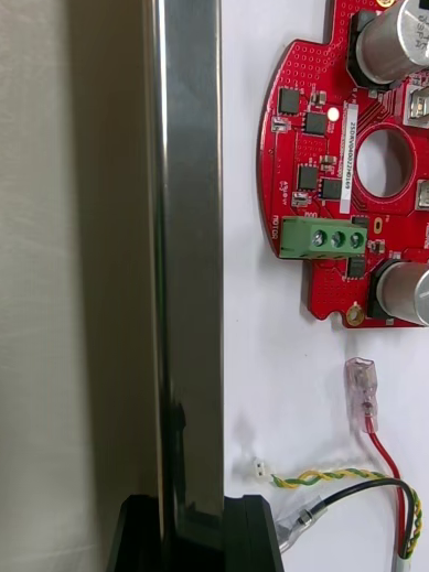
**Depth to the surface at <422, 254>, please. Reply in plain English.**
About 142 millimetres from the camera.

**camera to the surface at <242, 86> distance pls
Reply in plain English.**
That's 116 millimetres.

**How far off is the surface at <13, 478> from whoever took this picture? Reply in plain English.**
Depth: 91 millimetres.

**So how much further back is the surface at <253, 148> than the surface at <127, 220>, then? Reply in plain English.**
Estimated 23 millimetres.

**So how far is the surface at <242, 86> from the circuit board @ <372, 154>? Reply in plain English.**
Best guess: 46 millimetres.

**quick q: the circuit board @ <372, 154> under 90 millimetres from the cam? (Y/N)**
N

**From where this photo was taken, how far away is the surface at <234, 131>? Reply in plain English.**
Depth: 117 millimetres.

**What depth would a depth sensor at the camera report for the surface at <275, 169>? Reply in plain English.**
I'd say 122 millimetres.

